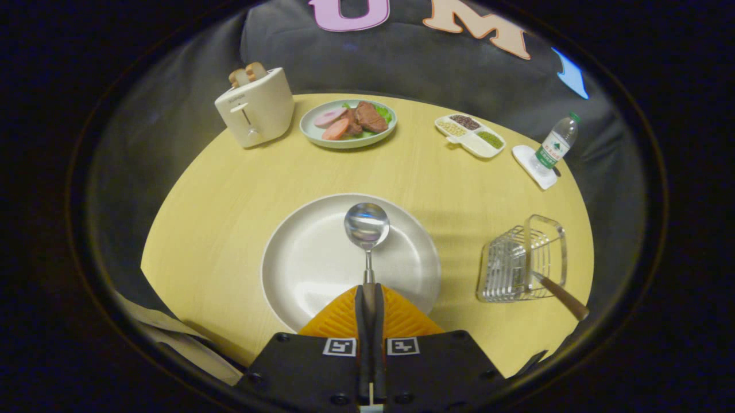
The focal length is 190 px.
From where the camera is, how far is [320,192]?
11.50 inches

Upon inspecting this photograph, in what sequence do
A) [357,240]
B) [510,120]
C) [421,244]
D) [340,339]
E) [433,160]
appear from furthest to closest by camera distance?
[510,120] > [433,160] > [421,244] > [357,240] > [340,339]

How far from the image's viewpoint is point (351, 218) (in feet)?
0.605

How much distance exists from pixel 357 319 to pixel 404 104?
57.2cm

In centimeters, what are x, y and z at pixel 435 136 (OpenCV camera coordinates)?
(14.2, -19.4, 36.5)

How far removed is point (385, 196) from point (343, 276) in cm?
15.0

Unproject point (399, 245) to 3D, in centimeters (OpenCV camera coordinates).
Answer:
(3.7, 4.6, 23.5)

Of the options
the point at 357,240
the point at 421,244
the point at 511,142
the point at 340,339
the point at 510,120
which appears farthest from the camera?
the point at 510,120

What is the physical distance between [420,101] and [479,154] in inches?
13.79

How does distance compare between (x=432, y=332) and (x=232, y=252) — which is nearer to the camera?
(x=432, y=332)

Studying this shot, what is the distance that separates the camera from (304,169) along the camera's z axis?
0.318 meters

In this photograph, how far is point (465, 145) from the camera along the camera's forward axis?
33.6 cm

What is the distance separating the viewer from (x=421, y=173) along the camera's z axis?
0.312 m

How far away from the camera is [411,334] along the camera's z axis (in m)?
0.076

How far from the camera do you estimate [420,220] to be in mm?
267

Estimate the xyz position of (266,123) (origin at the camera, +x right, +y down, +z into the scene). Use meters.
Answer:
(-0.219, -0.216, 0.306)

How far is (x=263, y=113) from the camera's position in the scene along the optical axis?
28.2cm

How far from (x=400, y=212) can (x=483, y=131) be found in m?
0.367

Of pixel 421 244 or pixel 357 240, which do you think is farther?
pixel 421 244

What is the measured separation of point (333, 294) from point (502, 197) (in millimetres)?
334

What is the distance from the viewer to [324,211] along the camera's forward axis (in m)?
0.249

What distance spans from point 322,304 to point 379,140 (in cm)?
32.8
